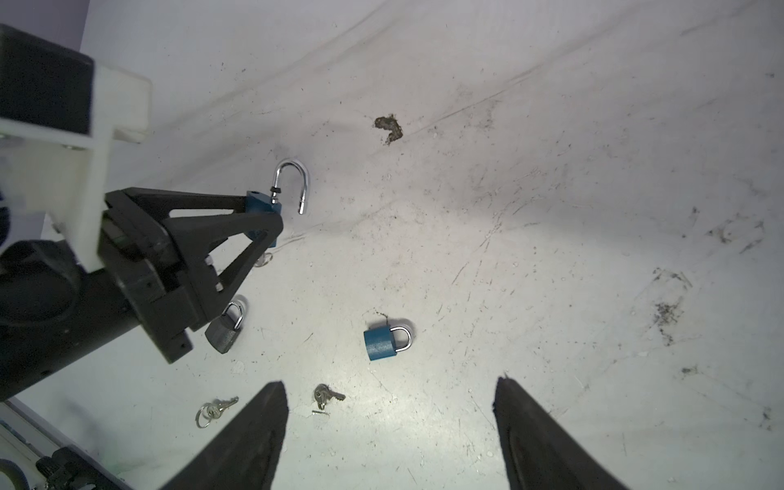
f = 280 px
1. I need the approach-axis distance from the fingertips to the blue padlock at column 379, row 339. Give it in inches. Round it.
Close to 5 in.
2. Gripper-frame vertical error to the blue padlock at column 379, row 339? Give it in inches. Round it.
Shift 4 in down.
